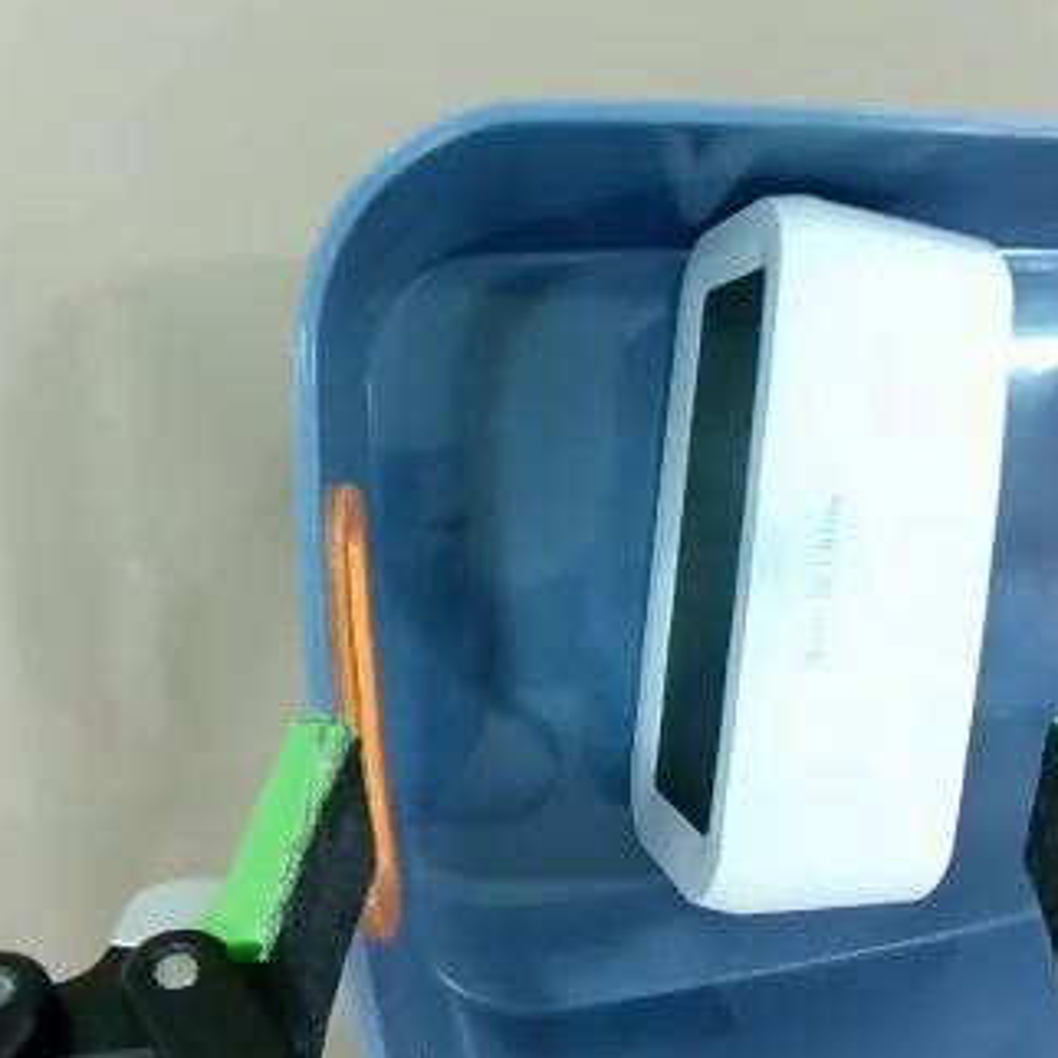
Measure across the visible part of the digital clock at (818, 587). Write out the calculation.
Physical size: about 12.8 cm
Edge pixels: (785, 910), (858, 211)
Size in the image = sqrt((858 - 785)^2 + (910 - 211)^2) = 703 px
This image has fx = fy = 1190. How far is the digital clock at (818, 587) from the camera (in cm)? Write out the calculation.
Distance = focal length * physical size / size in the image = 1190 * 12.8 / 703 = 21.7 cm
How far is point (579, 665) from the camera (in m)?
0.271
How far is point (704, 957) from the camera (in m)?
0.277
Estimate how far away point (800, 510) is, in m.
0.203
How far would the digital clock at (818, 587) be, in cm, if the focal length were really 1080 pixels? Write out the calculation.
Distance = focal length * physical size / size in the image = 1080 * 12.8 / 703 = 19.7 cm
